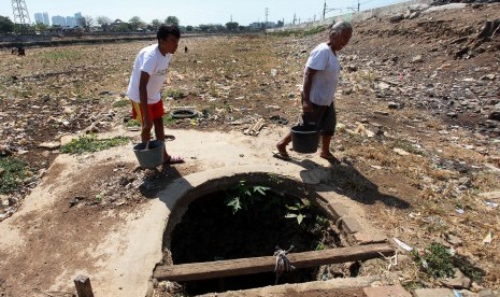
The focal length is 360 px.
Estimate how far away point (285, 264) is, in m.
2.805
